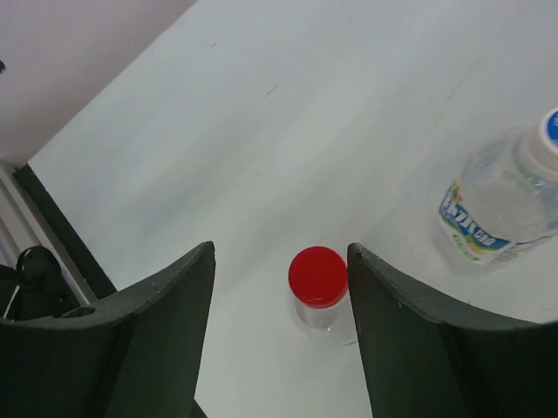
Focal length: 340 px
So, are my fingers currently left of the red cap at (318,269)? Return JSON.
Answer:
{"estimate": true}
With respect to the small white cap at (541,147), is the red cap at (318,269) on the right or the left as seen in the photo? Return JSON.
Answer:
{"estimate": "left"}
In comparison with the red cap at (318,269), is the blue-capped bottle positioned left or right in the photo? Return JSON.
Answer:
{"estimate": "right"}
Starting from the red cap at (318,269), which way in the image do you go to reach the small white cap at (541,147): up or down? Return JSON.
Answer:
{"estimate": "up"}
